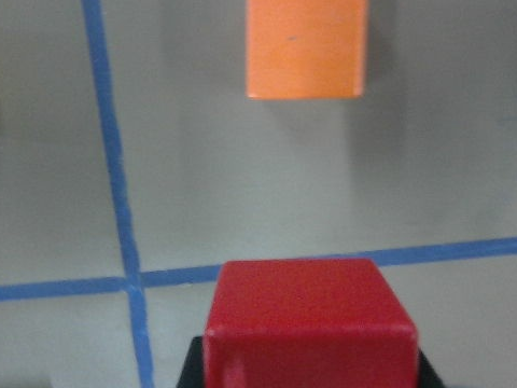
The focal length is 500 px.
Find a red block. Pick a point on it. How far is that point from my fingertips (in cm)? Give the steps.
Where the fingertips would meet: at (301, 365), depth ≈ 16.0 cm
Red block: at (310, 340), depth ≈ 11.4 cm
Ahead = object depth − fingertip depth = 11.4 − 16.0 = -4.6 cm
Right of the fingertips ≈ -0.1 cm
Down from the fingertips ≈ -2.3 cm
Total distance = √(ahead² + right² + down²) = √((-4.6)² + (-0.1)² + (-2.3)²) = 5.1 cm
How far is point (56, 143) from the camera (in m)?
0.277
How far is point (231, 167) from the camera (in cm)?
27.2
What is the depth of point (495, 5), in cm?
24.8
